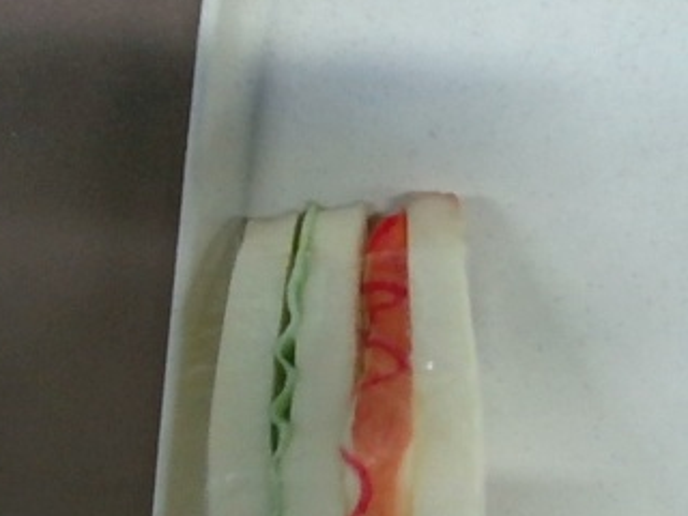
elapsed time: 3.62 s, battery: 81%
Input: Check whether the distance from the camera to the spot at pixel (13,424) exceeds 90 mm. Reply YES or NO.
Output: YES
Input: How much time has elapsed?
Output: The elapsed time is 3.62 s.
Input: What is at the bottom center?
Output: It is a sandwich with pale bread and green and red-orange fillings.
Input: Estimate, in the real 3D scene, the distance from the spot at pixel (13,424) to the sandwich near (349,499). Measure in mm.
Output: 119 mm
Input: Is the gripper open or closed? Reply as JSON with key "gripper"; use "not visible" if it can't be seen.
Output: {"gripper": "not visible"}
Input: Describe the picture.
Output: A sandwich with layers of pale bread, a wavy green filling and a red-orange filling lies on a white surface beside a dark brownish-grey area.
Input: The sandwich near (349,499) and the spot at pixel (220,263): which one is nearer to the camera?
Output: the sandwich near (349,499)
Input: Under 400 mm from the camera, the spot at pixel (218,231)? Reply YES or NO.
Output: YES
